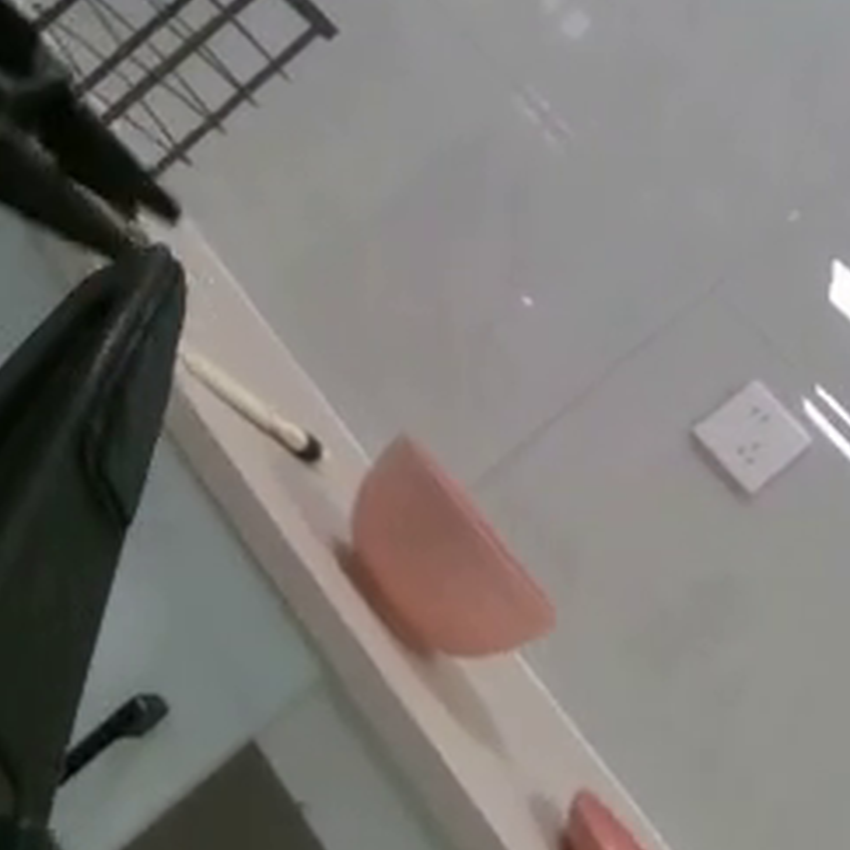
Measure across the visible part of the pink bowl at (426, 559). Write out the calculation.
Actual span ≈ 12.1 cm
Opposite edges: (363, 479), (500, 652)
Span in the image = √((500 − 363)² + (652 − 479)²) = 221 px
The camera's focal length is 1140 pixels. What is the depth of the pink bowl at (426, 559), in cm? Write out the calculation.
Distance from the camera = focal length × actual span / span in the image = 1140 × 12.1 / 221 = 62.4 cm
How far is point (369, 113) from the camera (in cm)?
137.1
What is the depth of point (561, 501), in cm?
115.1
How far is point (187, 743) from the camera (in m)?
0.536
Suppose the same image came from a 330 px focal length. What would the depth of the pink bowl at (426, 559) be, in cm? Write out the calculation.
Distance from the camera = focal length × actual span / span in the image = 330 × 12.1 / 221 = 18.1 cm
